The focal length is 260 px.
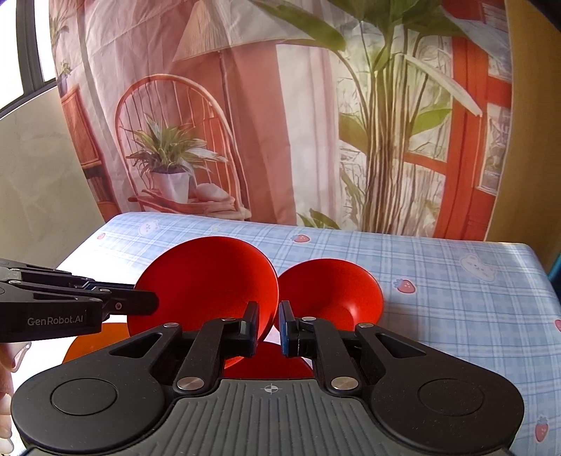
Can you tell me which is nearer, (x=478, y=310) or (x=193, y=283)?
(x=193, y=283)

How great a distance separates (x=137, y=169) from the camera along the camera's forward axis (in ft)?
2.238

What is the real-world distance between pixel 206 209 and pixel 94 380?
2.049 ft

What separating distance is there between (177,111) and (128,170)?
318mm

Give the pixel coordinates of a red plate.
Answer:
(266, 361)

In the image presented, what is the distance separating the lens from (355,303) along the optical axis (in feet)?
0.941

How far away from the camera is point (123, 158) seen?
681mm

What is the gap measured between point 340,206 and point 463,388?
1.565 ft

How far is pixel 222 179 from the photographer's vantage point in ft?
1.905

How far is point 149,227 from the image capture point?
0.533m

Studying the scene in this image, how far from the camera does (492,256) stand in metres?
0.317

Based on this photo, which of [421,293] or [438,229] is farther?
[438,229]

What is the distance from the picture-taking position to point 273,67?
374 millimetres

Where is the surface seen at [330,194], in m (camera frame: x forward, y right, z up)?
(0.494, 0.117, 0.098)

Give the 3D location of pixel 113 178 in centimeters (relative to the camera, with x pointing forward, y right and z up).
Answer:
(76.9, -53.9, 23.0)

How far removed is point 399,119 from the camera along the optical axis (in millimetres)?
343

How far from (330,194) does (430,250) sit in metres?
0.218

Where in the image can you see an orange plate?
[94, 340]

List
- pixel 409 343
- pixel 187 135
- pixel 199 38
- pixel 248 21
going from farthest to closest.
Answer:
pixel 187 135, pixel 199 38, pixel 248 21, pixel 409 343
